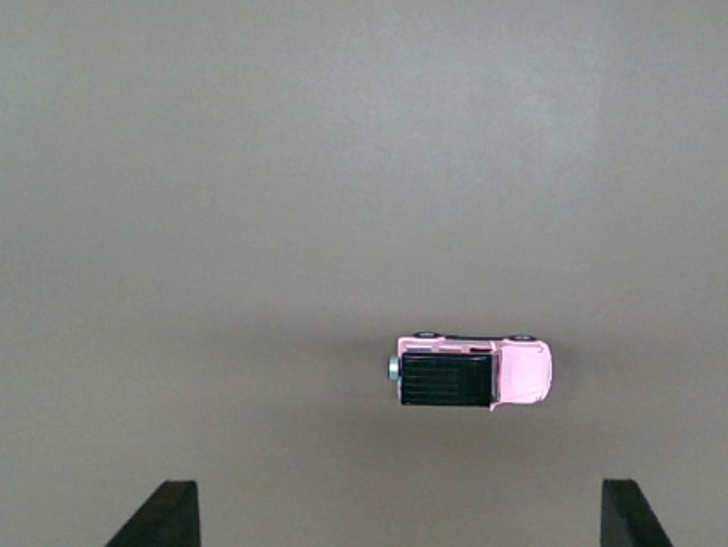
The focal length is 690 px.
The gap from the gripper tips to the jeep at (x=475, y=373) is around 37 cm.
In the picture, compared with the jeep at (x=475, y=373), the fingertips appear lower.
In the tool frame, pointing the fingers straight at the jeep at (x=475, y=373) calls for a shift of 3 cm to the right and 8 cm down.
